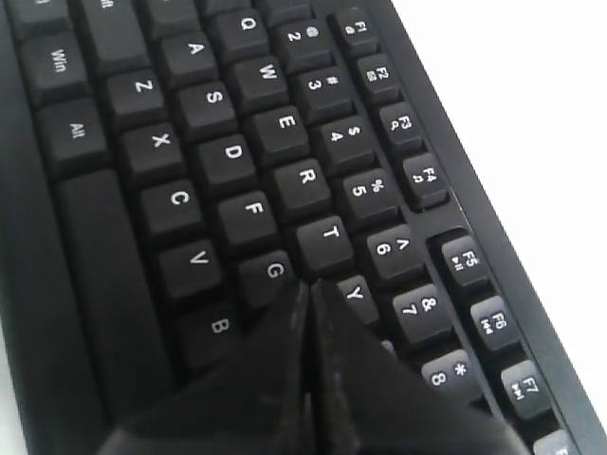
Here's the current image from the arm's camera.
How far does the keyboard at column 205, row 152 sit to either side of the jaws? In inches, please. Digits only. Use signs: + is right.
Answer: -1.2
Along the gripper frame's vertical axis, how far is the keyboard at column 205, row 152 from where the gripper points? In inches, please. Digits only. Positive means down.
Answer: -1.6
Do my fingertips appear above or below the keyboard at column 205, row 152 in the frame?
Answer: below
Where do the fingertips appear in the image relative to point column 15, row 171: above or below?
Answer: below
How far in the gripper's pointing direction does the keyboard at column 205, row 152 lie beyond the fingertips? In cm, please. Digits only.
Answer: 3.5
